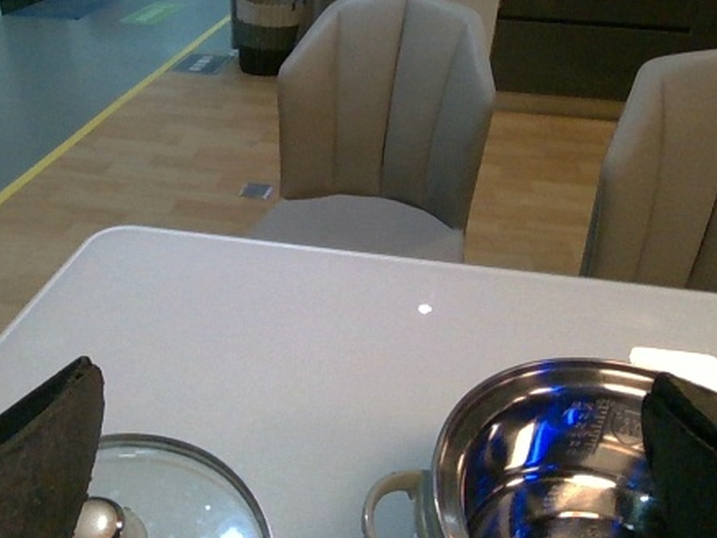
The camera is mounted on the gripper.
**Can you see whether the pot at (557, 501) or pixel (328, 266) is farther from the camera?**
Pixel (328, 266).

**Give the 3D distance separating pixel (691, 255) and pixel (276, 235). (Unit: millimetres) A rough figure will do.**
817 millimetres.

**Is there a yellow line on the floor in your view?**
Yes, there is.

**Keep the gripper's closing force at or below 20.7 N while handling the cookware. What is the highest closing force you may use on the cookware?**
The highest closing force I may use is 20.7 N.

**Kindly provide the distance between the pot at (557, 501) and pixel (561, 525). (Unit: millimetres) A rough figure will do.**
16 millimetres.

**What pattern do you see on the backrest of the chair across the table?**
The backrest has vertical seams that divide it into padded panels.

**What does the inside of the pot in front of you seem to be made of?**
It seems to be made of shiny, polished metal.

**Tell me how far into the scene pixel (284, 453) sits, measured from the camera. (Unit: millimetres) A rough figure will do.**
550 millimetres.

